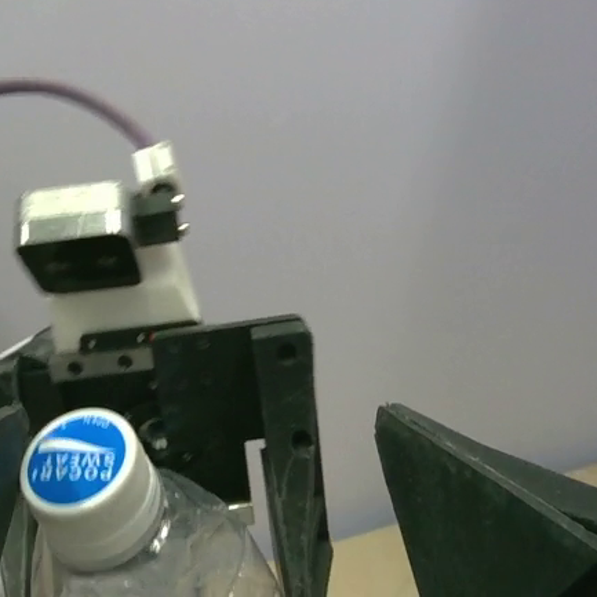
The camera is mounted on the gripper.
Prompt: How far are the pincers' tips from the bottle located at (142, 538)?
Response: Around 0.033 meters, I'd say.

